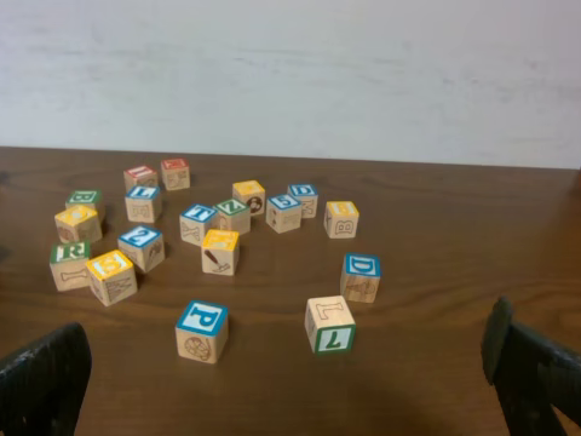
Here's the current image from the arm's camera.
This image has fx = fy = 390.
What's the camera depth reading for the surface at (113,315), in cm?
around 31.8 cm

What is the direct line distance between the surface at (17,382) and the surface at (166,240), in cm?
around 35.1 cm

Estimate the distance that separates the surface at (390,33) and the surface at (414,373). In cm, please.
around 45.6 cm

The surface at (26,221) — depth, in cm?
around 42.6 cm

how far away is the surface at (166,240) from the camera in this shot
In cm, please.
around 41.0 cm

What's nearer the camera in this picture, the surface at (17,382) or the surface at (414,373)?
the surface at (17,382)

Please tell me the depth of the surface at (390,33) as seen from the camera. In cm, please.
around 54.8 cm

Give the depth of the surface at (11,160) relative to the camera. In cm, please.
around 55.6 cm

